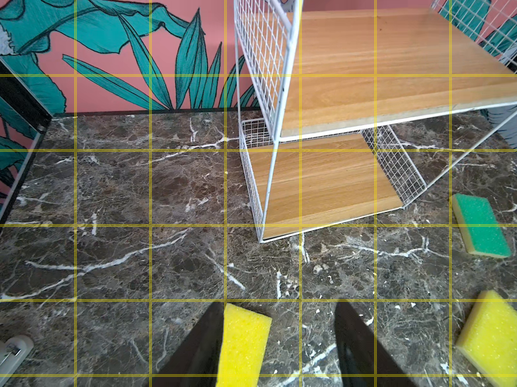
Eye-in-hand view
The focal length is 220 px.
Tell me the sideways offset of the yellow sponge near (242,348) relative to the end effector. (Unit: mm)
Maybe 44 mm left.
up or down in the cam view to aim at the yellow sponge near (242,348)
Down, as the camera sees it.
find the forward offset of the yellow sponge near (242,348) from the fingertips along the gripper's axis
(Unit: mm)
107 mm.
